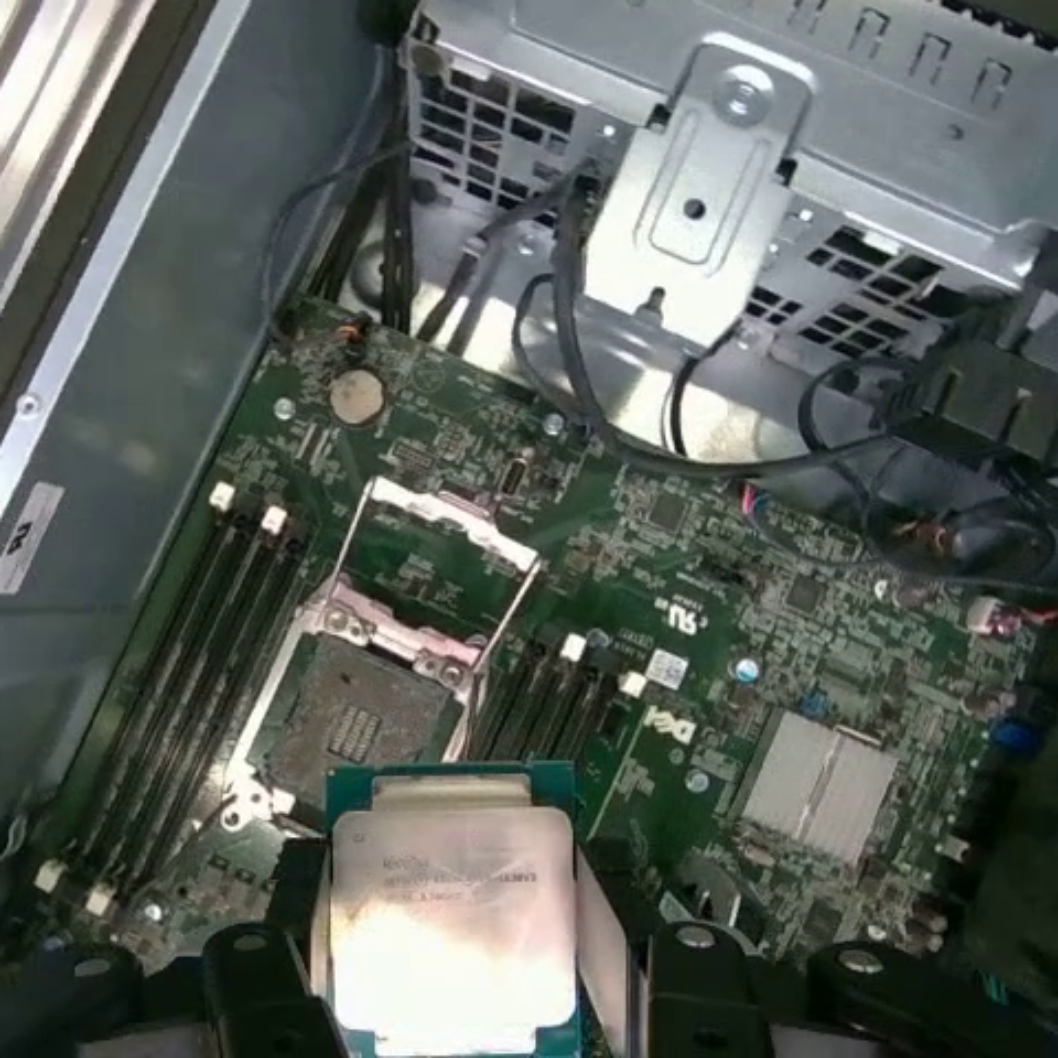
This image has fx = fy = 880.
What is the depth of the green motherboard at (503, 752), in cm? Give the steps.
Physical size ≈ 30.5 cm
Opposite edges: (152, 594), (926, 942)
Apparent size = √((926 − 152)² + (942 − 594)²) = 849 px
Distance = focal length × physical size / apparent size = 880 × 30.5 / 849 = 31.6 cm
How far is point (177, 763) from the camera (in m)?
0.319
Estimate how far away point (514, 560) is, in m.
0.317
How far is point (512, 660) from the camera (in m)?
0.320
